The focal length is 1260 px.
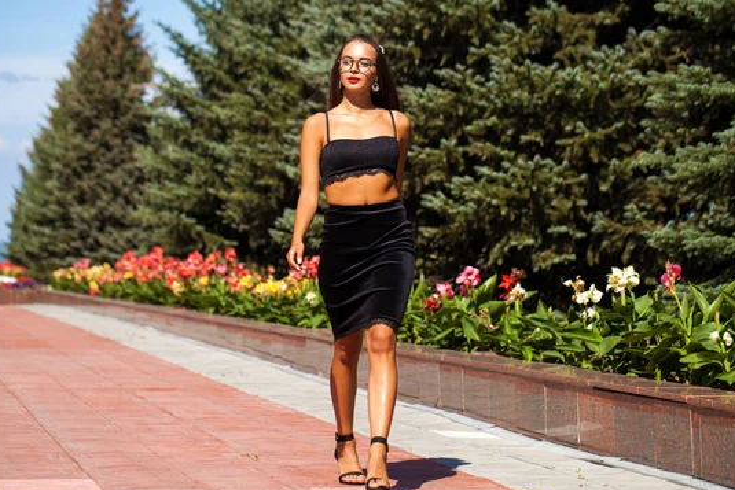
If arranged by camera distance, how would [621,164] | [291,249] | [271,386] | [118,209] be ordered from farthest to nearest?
[118,209] → [621,164] → [271,386] → [291,249]

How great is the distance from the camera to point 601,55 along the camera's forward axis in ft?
51.3

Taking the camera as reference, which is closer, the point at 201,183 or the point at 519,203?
the point at 519,203

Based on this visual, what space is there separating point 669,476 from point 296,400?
412 centimetres

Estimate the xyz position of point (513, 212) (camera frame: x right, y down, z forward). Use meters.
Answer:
(1.82, -0.41, 15.78)

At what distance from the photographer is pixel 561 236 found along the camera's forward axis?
16.5 metres

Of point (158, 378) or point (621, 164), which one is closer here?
point (158, 378)

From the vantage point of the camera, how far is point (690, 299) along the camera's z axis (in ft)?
39.0

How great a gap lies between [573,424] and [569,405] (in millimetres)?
119

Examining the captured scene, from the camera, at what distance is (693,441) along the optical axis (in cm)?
645

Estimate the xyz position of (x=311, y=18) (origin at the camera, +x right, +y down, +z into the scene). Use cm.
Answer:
(-109, -437, 2441)

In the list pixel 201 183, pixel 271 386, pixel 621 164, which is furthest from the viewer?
pixel 201 183

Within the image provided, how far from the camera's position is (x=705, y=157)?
1159 cm

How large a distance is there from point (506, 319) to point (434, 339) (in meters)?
0.79

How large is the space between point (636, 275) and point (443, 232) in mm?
7905

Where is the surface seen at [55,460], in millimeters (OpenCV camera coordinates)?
(-1616, 1118, 6556)

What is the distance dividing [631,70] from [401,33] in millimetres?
3617

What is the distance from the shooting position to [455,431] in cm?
837

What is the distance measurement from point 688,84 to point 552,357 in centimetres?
381

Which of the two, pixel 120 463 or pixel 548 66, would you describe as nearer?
pixel 120 463

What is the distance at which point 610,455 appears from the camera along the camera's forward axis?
23.7 ft

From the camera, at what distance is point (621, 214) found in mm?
16471

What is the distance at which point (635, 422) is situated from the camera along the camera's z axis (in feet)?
22.9
